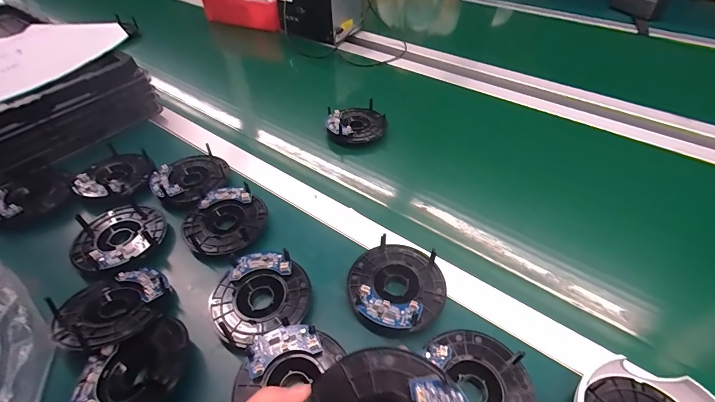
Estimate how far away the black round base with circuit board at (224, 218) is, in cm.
43.8
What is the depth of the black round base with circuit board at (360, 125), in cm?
60.3
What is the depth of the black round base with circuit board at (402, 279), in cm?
37.8
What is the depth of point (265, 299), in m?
0.354
